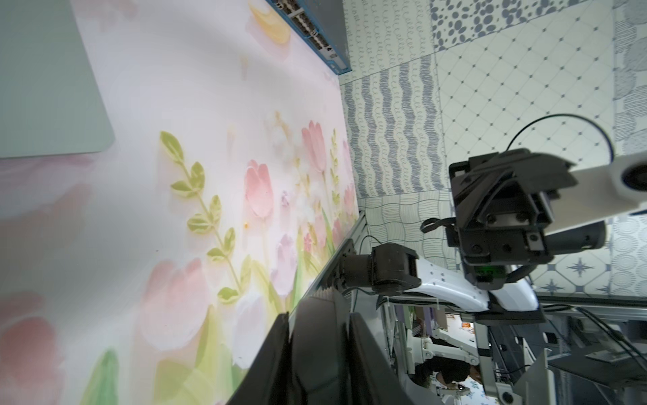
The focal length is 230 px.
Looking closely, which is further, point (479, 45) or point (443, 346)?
point (443, 346)

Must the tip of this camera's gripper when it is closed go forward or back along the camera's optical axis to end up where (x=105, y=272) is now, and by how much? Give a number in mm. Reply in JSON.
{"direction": "forward", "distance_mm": 45}

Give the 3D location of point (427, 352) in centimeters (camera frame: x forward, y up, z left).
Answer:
(122.3, -78.4, -58.7)

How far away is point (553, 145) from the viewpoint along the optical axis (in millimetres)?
570

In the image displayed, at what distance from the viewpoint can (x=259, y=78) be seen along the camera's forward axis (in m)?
0.308

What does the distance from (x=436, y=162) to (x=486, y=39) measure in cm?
30.9

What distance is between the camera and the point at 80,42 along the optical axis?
13.3 cm

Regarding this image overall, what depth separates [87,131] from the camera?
132mm

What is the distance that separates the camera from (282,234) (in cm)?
31.9

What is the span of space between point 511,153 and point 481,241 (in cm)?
8.5

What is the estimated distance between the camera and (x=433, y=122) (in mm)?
663

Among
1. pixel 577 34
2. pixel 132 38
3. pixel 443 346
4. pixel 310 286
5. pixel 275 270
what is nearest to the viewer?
pixel 132 38

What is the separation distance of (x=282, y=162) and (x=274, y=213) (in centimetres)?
7.8

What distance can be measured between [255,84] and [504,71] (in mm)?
646

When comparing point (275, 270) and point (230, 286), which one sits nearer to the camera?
point (230, 286)

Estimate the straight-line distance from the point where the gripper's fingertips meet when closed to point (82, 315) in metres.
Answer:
0.139

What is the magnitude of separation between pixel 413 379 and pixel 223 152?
73.62 inches

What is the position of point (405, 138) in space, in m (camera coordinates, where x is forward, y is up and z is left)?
(0.701, 0.171, -0.267)

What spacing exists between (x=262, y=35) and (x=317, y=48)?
212 millimetres

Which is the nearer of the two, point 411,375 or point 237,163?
point 237,163

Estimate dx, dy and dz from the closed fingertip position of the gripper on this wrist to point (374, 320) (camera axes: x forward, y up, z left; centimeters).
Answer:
(64.3, -32.4, -18.0)

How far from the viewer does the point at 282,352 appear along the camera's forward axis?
0.074 m

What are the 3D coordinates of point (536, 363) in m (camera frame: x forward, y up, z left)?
(0.545, -0.374, -0.524)

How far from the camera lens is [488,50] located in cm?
58.4

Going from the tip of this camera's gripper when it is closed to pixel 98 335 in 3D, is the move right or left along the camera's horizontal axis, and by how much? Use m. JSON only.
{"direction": "left", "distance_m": 0.130}

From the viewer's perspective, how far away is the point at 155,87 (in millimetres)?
179

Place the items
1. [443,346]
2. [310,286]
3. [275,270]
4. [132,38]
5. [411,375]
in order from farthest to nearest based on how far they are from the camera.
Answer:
1. [411,375]
2. [443,346]
3. [310,286]
4. [275,270]
5. [132,38]
